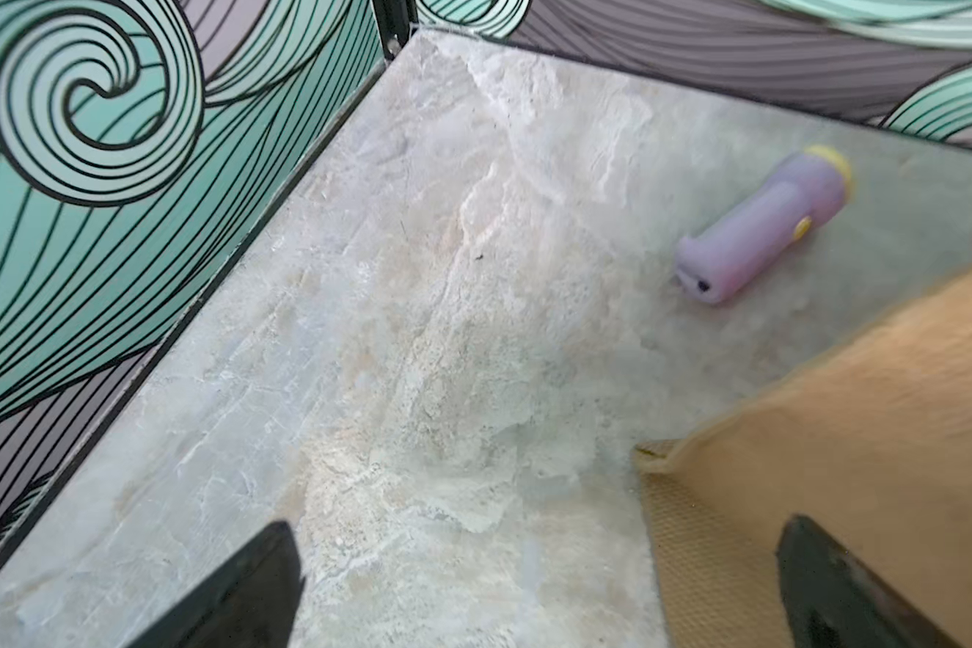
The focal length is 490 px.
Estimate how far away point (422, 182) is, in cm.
34.3
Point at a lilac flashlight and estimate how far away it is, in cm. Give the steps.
Location: (802, 194)
Opposite edges: (684, 285), (845, 160)
Apparent size = √((845 - 684)² + (285 - 160)²) = 204 px
Actual size ≈ 12.7 cm
Depth = focal length × actual size / apparent size = 490 × 12.7 / 204 = 30.5 cm
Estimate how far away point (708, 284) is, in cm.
28.6
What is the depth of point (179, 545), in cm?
21.8
